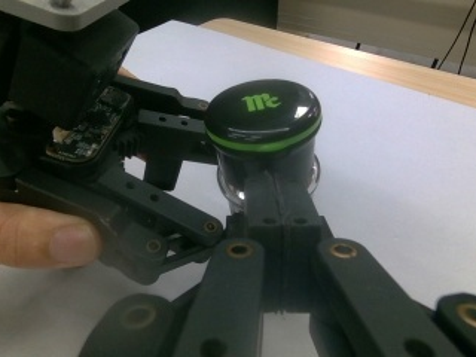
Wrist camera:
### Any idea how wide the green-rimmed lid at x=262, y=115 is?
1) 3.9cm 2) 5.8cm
1)

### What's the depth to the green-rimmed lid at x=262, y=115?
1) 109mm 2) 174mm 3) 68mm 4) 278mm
1)

